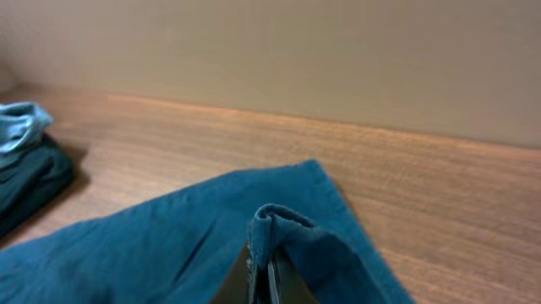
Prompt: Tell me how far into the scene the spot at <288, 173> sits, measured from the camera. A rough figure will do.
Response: I'd estimate 27cm.

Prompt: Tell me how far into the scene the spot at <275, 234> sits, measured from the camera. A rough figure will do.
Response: I'd estimate 9cm.

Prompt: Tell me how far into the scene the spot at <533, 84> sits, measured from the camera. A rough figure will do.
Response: I'd estimate 21cm.

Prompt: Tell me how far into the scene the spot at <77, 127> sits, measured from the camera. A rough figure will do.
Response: I'd estimate 45cm.

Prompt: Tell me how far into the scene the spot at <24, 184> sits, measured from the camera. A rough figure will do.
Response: I'd estimate 30cm.

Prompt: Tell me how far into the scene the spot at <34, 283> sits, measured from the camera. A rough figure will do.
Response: I'd estimate 23cm.

